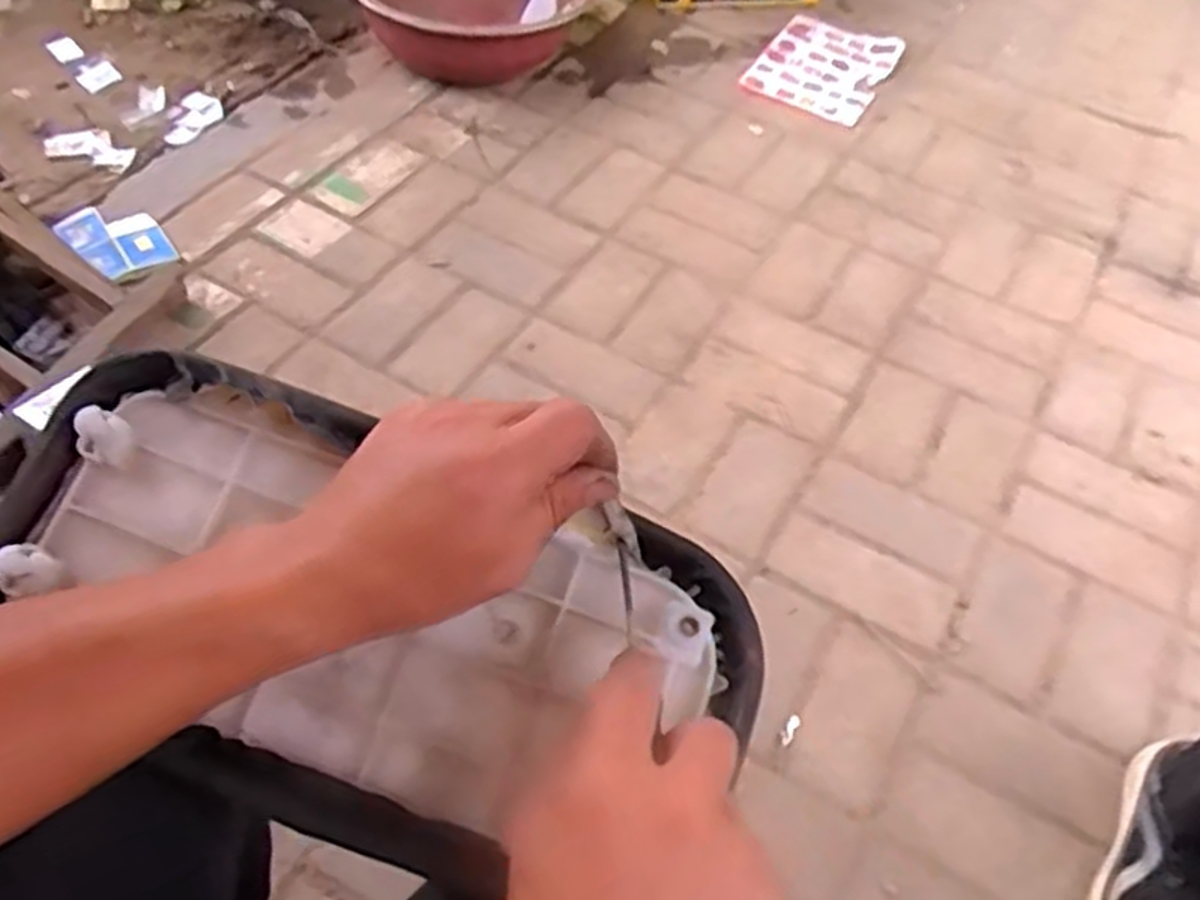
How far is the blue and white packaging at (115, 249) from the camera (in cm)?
124.4
